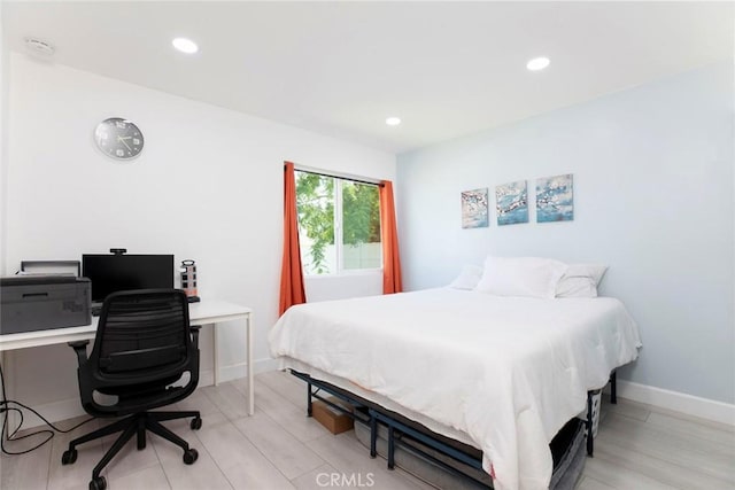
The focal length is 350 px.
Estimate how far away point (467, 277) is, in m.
3.574
